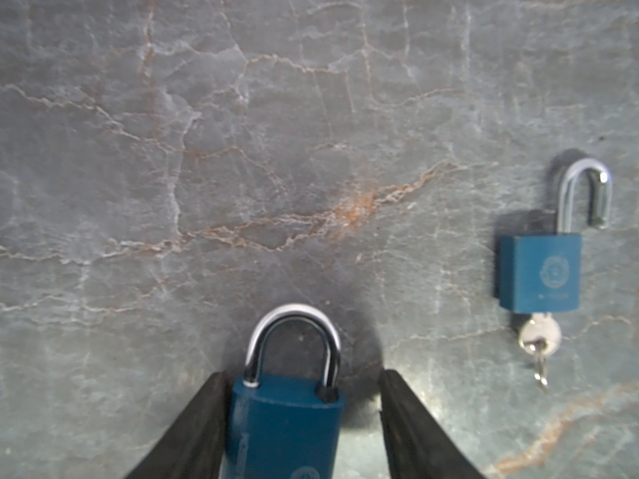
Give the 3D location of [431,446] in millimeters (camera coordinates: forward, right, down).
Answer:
(66, 26, 45)

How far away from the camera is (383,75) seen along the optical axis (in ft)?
0.308

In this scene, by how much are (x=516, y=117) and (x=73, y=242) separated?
0.161 meters

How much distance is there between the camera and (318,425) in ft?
0.274

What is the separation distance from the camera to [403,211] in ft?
0.324

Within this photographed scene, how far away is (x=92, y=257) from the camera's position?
0.289 feet

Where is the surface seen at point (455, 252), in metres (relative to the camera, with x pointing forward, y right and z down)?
(0.102, 0.049, 0.004)

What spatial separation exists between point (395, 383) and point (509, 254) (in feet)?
0.185

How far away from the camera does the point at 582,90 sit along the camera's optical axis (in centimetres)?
10.2

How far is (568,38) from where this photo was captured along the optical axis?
100mm

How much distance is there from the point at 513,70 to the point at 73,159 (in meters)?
0.155

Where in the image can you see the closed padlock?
(281, 427)

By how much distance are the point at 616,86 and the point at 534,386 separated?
4.19 inches

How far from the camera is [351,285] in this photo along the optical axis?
0.325ft

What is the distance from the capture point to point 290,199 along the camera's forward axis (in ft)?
0.308
